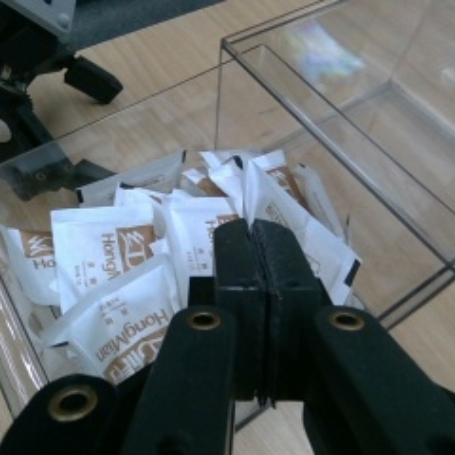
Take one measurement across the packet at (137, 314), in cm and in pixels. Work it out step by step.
True span: about 4.9 cm
Endpoints: (76, 356), (177, 288)
Apparent span = sqrt((177 - 76)^2 + (356 - 288)^2) = 122 px
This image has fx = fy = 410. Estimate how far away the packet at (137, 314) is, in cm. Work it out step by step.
Depth = focal length * true span / apparent span = 410 * 4.9 / 122 = 16.5 cm
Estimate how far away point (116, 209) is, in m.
0.209
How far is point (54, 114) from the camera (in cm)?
33.2
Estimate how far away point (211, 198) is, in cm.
22.2
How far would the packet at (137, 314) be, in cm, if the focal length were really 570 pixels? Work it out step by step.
Depth = focal length * true span / apparent span = 570 * 4.9 / 122 = 22.9 cm
